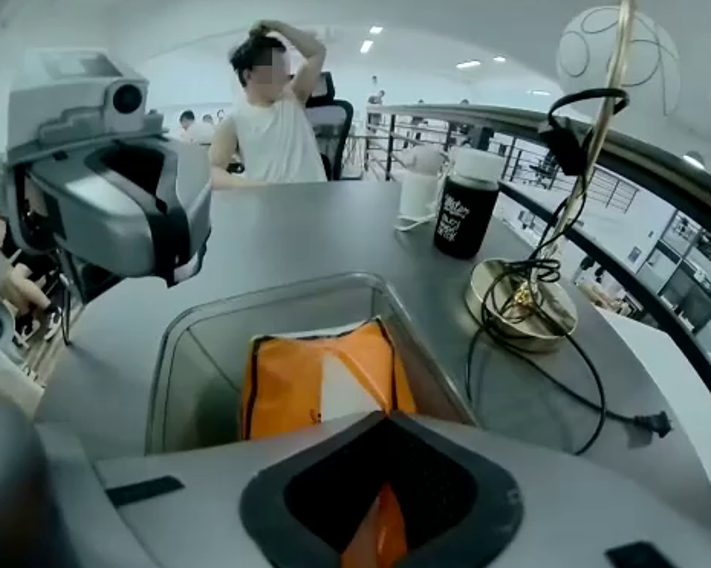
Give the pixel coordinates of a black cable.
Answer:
[603, 397]

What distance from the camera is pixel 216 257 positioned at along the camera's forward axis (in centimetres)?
35.7

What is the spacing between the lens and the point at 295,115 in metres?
0.858

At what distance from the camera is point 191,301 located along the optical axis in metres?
0.280

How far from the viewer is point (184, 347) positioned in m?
0.226

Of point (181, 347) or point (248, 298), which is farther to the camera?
point (248, 298)

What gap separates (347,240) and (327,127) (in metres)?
0.951

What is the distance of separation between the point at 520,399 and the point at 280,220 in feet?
1.558

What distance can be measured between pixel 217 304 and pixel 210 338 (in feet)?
0.172

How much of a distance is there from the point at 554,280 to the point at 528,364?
137 millimetres

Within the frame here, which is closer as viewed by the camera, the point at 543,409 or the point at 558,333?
the point at 543,409

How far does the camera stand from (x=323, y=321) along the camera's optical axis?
254 millimetres

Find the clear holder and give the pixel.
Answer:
[184, 377]

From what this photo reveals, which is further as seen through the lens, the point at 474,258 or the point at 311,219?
the point at 311,219

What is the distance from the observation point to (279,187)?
624 mm

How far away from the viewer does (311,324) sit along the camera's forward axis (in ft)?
0.820

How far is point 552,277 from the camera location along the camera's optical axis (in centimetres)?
24.5

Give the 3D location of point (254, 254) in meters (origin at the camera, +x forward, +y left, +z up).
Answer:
(0.359, 0.160, 0.048)

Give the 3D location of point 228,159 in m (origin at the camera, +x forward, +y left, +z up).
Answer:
(0.880, 0.539, 0.523)
